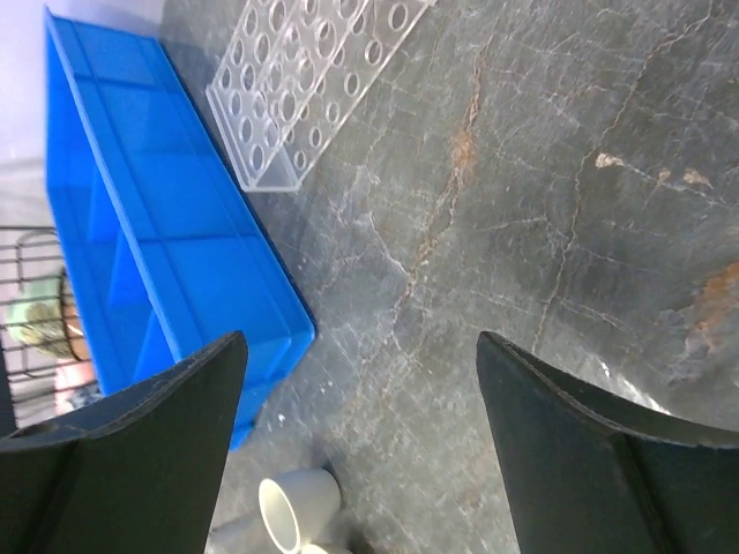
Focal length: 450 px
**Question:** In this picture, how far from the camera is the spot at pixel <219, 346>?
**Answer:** Approximately 13 cm

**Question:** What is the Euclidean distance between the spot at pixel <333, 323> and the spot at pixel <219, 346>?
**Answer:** Approximately 14 cm

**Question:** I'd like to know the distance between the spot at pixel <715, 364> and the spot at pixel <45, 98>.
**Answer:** Approximately 51 cm

